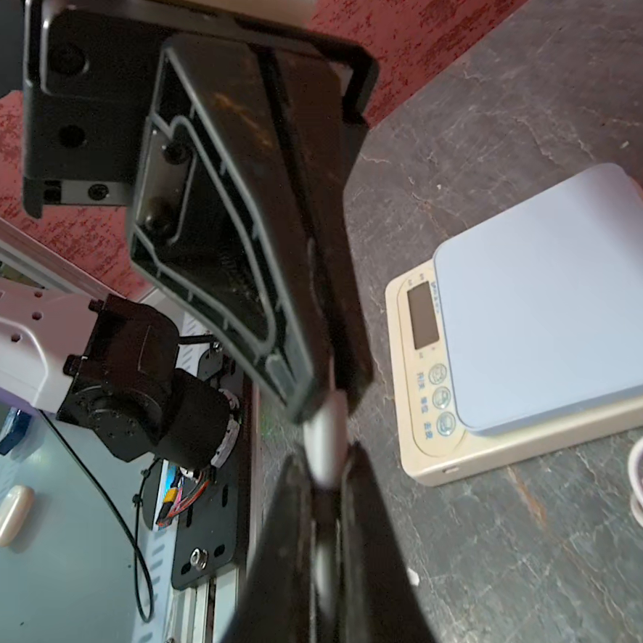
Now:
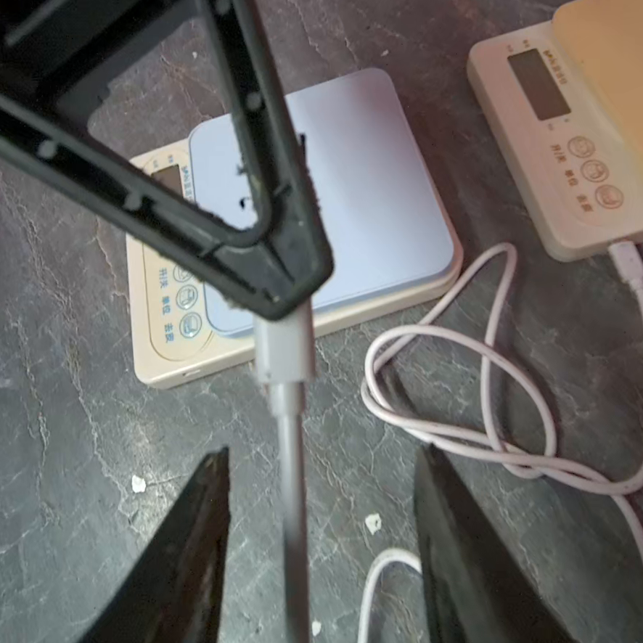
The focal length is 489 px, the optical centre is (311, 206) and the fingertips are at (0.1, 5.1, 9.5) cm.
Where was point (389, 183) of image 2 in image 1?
[632, 274]
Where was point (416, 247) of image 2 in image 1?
out of view
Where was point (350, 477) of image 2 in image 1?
[635, 611]
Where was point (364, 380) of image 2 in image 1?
[633, 495]
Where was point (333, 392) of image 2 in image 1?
[603, 507]
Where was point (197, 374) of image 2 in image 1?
[457, 473]
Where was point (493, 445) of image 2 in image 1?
out of view
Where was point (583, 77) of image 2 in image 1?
out of view
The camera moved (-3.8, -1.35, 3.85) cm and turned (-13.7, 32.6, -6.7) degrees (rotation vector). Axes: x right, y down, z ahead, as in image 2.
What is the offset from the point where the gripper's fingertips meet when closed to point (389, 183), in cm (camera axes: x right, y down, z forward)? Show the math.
In image 1: (632, 274)
Lens distortion: small
Corrected for the turn = (632, 274) rotated by (13.7, -32.6, 6.7) degrees = (314, 168)
Disparity in x = 314 - 389 = -75 px
Pixels from centre = 314 - 311 = 3 px
Depth = (focal length * move right - pixels from centre * move ahead) / disparity = (489 * (-3.8) - 3 * 3.85) / (-75) = (-1858.2 - 11.55) / (-75) = -1869.75 / (-75) = 24.9 cm
Right of the camera = (x - centre x) * depth / focal length = (389 - 311) * 24.9 / 489 = 4.0 cm
Down from the camera = (y - centre y) * depth / focal length = (183 - 206) * 24.9 / 489 = -1.2 cm
From the fingertips = (right, down, depth) - fingertips = (4.0, -1.2, 24.9) - (0.1, 5.1, 9.5) = (3.9, -6.3, 15.4) cm
Between the fingers? no
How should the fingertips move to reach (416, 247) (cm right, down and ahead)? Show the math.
In image 1: out of view, so can't triangulate
Depth by eye: about 23.4 cm
Right of the camera: about 5.0 cm
Down from the camera: about 1.8 cm
From the fingertips = (right, down, depth) - fingertips = (5.0, 1.8, 23.4) - (0.1, 5.1, 9.5) = (4.9, -3.3, 13.9) cm
Between the fingers? no
